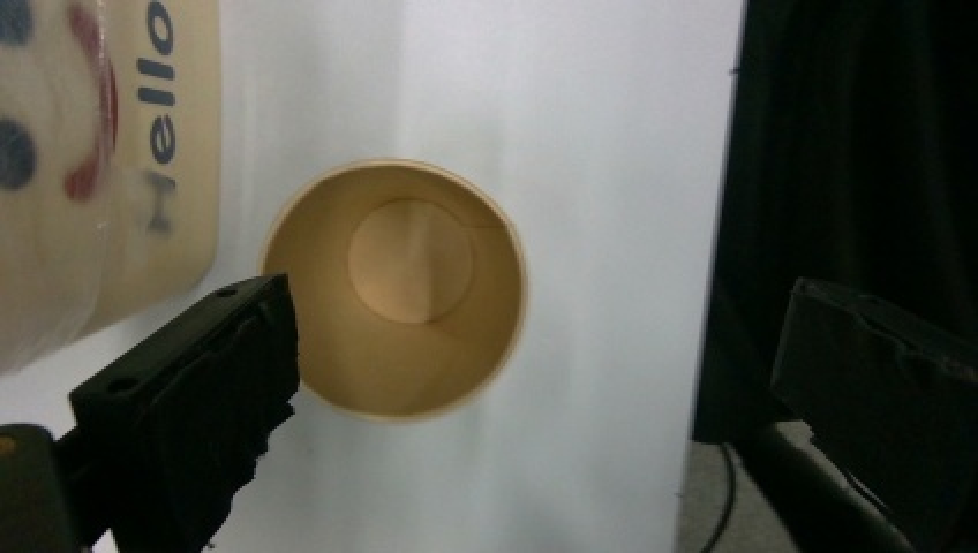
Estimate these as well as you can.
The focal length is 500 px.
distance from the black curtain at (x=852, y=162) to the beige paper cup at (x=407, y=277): 18 centimetres
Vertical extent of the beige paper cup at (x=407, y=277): 8 centimetres
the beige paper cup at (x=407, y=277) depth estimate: 21 centimetres
